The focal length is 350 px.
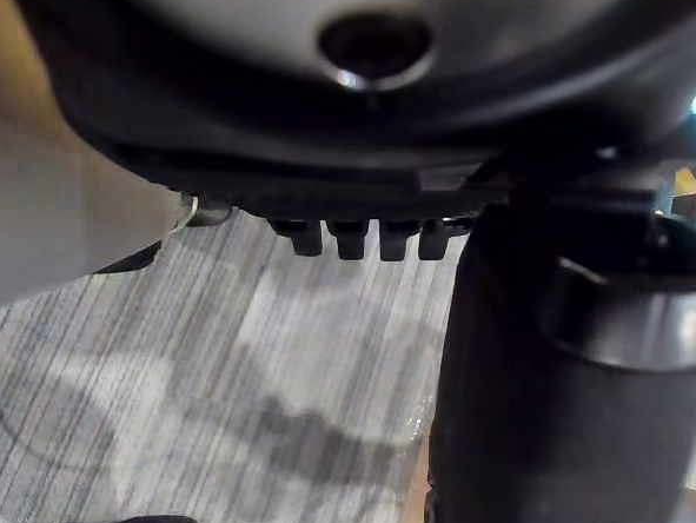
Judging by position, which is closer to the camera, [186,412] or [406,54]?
[406,54]

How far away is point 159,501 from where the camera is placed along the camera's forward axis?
520 mm

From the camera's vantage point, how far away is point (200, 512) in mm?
535

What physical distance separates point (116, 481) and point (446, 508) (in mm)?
627

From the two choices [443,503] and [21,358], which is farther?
[21,358]

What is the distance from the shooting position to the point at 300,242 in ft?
0.44

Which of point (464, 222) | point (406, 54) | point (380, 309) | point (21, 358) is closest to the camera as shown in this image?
point (406, 54)

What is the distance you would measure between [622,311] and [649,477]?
0.02 metres

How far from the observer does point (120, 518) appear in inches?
19.86

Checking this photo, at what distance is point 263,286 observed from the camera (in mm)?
587

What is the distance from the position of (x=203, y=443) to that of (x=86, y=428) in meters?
0.15

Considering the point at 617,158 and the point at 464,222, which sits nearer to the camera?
the point at 617,158

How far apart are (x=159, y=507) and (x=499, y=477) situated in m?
0.65

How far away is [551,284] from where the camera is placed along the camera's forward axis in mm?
42

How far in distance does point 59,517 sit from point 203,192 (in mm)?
668

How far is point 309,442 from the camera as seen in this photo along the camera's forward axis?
1.962 ft

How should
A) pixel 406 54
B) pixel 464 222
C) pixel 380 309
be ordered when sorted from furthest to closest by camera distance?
pixel 380 309 → pixel 464 222 → pixel 406 54

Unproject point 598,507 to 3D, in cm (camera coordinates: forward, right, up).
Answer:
(4.2, 3.3, -3.3)

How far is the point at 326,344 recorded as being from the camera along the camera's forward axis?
2.031ft

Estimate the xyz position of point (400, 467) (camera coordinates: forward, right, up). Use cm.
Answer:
(67.6, 10.6, -41.3)

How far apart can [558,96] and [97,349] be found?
0.62m

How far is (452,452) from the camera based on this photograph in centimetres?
5.9

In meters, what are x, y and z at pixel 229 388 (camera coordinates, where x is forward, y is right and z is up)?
(0.559, -0.188, -0.201)
